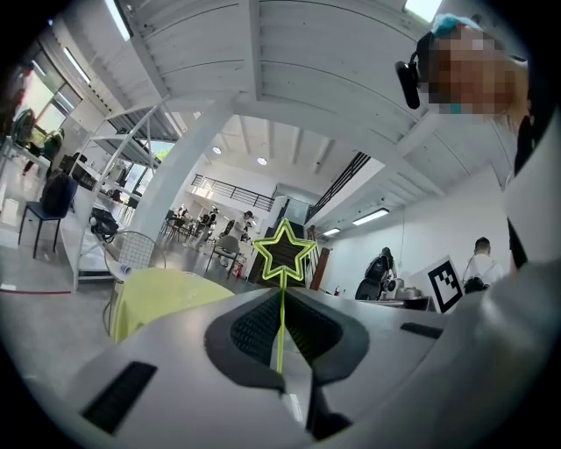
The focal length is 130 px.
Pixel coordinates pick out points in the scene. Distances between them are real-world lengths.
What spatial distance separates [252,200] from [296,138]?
3.78 metres

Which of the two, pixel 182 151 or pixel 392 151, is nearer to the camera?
pixel 182 151

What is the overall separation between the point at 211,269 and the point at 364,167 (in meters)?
3.56

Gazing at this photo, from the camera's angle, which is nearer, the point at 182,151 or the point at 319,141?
the point at 182,151

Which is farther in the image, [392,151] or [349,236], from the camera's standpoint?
[349,236]

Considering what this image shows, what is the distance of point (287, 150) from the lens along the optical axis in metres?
6.45

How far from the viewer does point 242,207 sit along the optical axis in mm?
6742

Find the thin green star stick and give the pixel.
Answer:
(281, 317)

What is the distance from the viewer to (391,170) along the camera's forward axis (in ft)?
4.84

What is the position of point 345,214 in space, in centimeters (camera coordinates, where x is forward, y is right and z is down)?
(369.2, 192.2, -27.9)

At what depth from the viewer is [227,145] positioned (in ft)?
23.13

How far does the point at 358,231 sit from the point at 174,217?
17.962 feet

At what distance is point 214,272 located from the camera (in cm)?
237.3

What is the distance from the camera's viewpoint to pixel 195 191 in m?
6.53

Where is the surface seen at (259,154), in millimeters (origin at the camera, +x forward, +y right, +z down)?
(7262, -1297, -4090)

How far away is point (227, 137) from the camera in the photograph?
6.38 meters

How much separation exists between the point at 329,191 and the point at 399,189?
111.58 inches

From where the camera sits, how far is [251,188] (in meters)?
7.05
